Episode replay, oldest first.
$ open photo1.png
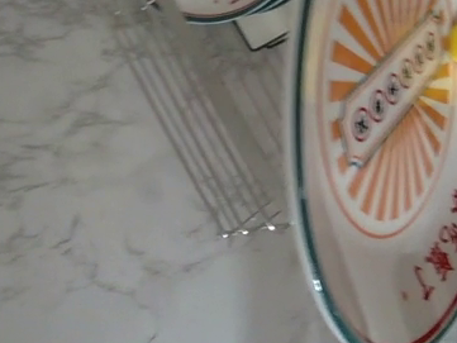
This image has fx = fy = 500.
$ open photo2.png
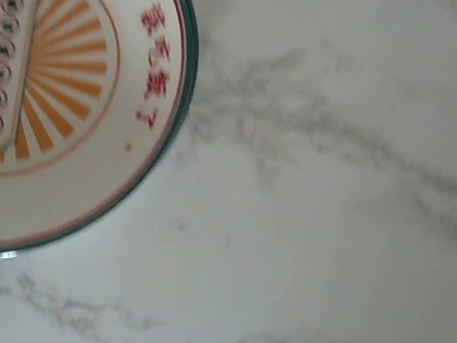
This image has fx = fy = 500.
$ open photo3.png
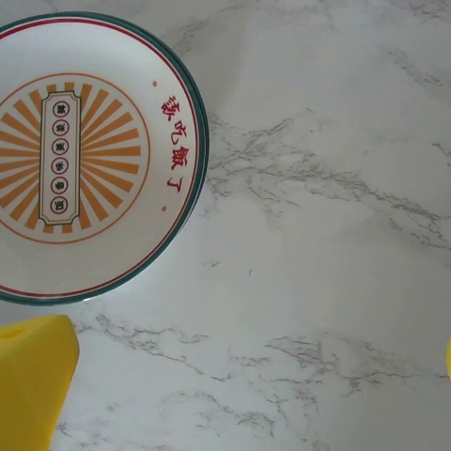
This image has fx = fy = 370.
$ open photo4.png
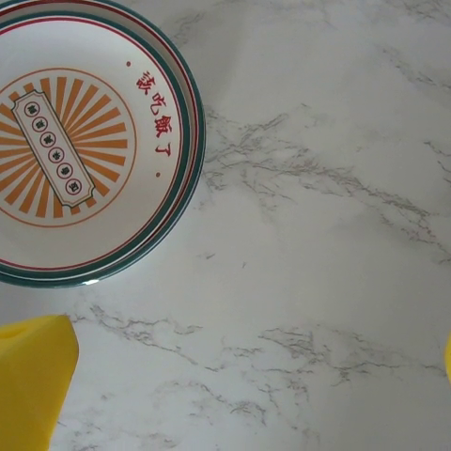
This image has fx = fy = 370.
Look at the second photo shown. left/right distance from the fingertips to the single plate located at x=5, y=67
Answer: Left by 4.9 inches
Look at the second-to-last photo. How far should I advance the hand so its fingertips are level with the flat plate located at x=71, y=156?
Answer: 7.0 inches
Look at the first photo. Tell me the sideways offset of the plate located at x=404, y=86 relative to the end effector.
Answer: Right by 2.9 inches
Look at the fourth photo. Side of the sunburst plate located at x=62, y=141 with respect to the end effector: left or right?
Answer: Left
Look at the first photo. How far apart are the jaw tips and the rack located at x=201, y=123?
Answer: 14.9 inches
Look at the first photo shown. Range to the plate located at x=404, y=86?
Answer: 8.2 inches
